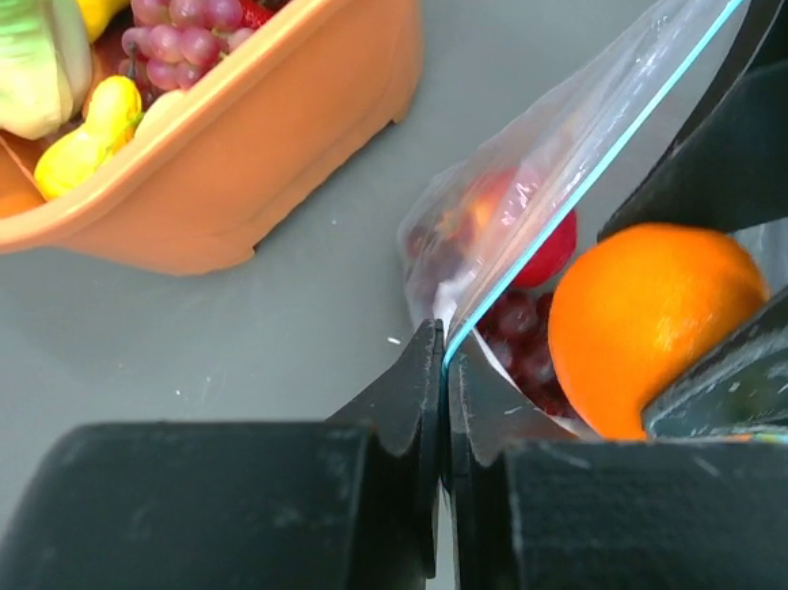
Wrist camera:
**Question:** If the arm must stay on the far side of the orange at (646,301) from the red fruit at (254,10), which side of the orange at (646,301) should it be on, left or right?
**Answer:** right

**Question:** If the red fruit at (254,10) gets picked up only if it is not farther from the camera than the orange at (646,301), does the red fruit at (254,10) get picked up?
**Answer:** no

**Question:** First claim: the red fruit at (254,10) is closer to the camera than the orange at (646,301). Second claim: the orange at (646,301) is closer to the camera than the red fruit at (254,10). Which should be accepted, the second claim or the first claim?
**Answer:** the second claim

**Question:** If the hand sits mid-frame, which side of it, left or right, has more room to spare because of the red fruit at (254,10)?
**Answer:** right

